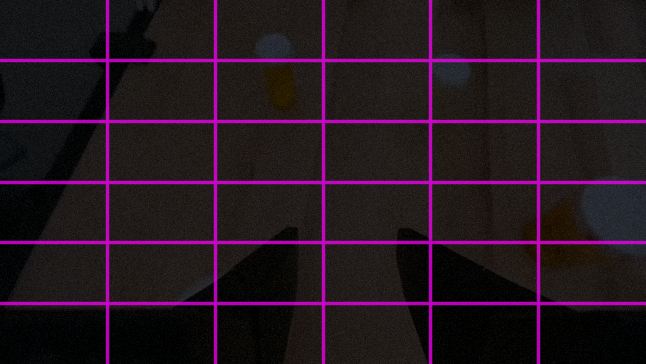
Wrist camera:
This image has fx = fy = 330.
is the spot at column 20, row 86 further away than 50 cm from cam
no
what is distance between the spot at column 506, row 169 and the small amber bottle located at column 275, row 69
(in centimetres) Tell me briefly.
Just about 19.4 cm.
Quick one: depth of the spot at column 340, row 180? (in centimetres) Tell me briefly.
Roughly 25.7 cm from the viewpoint.
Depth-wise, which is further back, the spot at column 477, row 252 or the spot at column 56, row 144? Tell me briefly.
The spot at column 56, row 144 is the farther one.
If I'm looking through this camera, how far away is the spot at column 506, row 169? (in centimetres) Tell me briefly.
25.7 cm from the camera.
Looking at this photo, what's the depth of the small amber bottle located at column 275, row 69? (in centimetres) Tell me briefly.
Close to 23.9 cm.
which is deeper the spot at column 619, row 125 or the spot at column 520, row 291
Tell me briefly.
It's the spot at column 619, row 125.
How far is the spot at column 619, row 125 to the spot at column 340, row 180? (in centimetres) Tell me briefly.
Estimated: 23.8 cm.
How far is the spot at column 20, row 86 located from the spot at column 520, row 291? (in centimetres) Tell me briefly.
About 40.9 cm, straight-line.
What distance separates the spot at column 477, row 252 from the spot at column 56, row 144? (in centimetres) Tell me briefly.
Approximately 34.9 cm.
